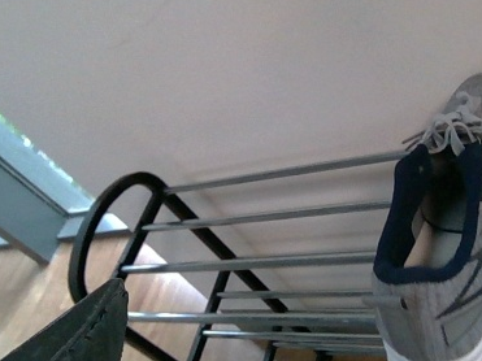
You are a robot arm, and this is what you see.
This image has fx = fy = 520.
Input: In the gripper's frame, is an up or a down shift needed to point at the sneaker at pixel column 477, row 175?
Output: down
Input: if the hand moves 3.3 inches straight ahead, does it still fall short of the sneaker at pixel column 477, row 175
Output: yes
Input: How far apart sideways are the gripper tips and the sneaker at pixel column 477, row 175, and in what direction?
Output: right by 3.8 inches
